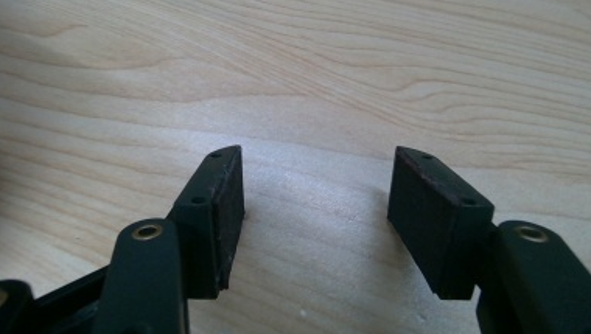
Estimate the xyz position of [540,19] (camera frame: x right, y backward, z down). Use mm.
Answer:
(114, -156, -69)

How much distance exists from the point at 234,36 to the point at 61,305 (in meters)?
0.123

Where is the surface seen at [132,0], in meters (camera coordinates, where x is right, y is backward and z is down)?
(-0.079, -0.161, -0.081)

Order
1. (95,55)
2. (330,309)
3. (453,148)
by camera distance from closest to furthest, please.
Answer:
(330,309) → (453,148) → (95,55)

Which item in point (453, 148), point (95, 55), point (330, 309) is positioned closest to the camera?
point (330, 309)

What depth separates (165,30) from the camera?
0.152 meters

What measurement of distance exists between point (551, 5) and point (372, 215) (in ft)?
0.466

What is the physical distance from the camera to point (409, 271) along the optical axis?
105 millimetres

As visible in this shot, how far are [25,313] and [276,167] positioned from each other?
80 millimetres

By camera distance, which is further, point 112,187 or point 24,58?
point 24,58

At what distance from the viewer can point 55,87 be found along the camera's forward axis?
13.7 centimetres

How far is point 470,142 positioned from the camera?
12.6 cm

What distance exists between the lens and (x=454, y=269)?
0.241 ft

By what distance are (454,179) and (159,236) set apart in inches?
2.55

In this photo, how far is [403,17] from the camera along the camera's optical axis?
15.6 cm

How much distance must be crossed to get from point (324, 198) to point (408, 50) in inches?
3.13

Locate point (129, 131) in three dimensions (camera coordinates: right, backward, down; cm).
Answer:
(-6.3, -12.7, -1.4)

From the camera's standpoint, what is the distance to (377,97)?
0.135m

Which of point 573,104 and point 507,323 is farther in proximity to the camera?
point 573,104

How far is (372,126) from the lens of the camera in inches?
5.07

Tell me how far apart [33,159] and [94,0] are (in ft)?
0.287

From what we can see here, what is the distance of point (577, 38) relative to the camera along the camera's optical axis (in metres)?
0.151

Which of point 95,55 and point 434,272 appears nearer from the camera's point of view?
point 434,272
